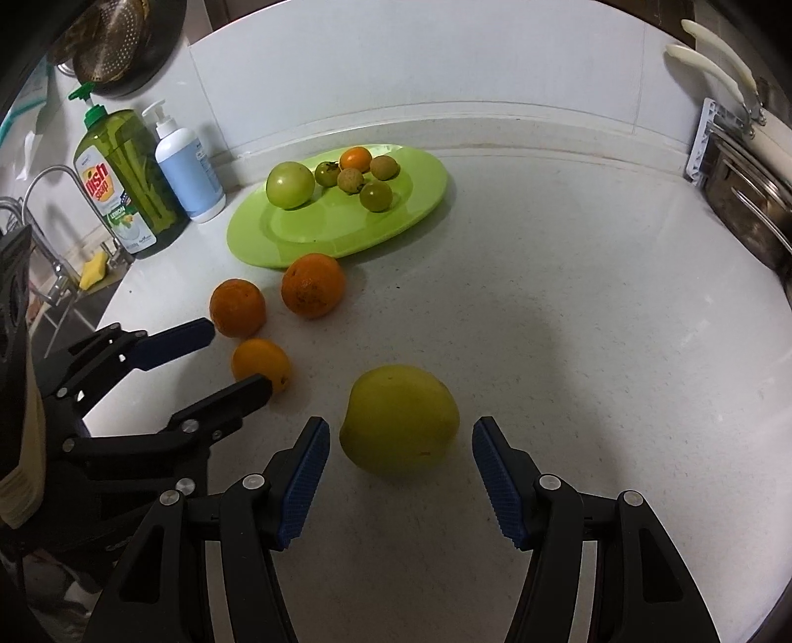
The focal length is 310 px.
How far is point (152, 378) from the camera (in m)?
0.194
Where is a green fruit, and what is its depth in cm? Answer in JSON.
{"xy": [375, 195], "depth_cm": 23.6}
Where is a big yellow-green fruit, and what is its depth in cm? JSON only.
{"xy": [400, 427], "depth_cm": 11.0}
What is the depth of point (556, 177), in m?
0.274
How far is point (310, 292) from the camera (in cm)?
17.4
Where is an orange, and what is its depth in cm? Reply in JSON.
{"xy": [237, 309], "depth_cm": 17.7}
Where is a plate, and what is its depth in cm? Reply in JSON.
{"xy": [265, 235], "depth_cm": 25.5}
